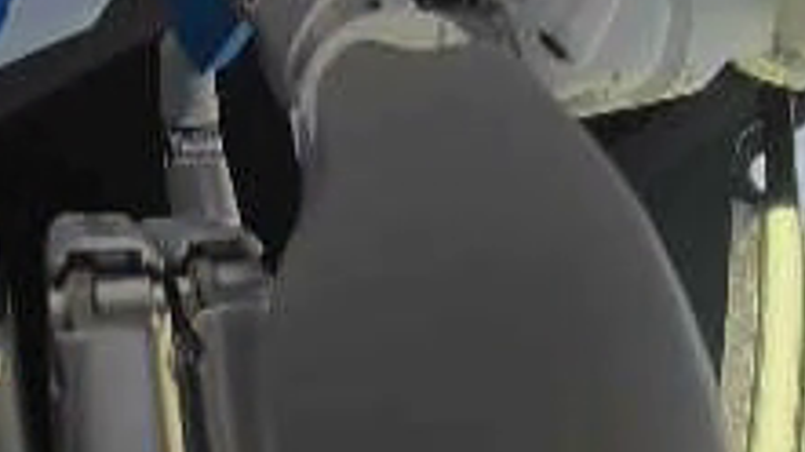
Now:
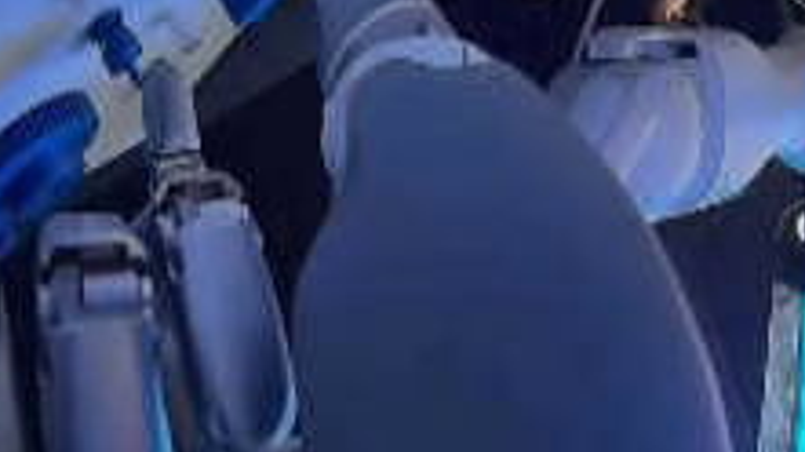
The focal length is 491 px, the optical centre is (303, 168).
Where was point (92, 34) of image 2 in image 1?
out of view
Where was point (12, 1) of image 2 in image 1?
out of view
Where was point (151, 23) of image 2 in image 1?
out of view
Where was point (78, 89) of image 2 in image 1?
out of view
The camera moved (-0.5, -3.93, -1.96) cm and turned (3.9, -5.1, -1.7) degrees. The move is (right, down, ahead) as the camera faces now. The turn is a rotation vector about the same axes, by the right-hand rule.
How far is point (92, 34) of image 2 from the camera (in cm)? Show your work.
Match in image 1: out of view, so can't triangulate
Estimated depth ≈ 15.6 cm
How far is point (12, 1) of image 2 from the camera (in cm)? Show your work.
Match in image 1: out of view, so can't triangulate
Estimated depth ≈ 10.9 cm
